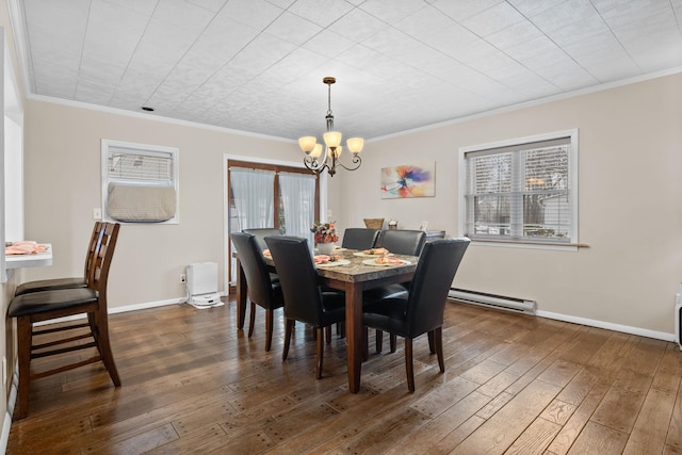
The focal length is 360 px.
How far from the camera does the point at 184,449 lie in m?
1.71

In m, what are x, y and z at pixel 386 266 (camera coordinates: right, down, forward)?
(0.31, 0.27, 2.45)

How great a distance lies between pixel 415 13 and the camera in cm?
217

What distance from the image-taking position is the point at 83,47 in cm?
259

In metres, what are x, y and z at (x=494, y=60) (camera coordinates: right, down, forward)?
(1.21, -1.32, 2.83)

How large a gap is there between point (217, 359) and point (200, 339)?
1.78ft

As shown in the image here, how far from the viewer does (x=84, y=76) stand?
122 inches

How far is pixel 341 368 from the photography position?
8.60ft

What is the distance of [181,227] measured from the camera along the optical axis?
4.54m

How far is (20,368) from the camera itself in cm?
194

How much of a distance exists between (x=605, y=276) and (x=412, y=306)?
2.44m

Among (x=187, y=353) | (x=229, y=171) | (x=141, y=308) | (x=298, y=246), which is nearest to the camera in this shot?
(x=298, y=246)

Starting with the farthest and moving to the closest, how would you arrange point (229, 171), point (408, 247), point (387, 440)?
point (229, 171) > point (408, 247) > point (387, 440)

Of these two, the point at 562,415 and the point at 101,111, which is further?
the point at 101,111

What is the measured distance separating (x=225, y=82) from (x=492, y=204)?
3.25 meters

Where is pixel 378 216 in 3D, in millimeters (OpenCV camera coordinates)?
(589, -166, 5590)

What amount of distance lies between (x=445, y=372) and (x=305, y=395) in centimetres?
101

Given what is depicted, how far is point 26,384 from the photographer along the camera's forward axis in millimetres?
1952

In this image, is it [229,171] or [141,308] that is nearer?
[141,308]

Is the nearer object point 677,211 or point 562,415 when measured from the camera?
point 562,415

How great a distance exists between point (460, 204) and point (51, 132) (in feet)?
15.1

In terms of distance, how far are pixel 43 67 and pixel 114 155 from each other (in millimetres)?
1270

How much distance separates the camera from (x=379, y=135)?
5.46 metres
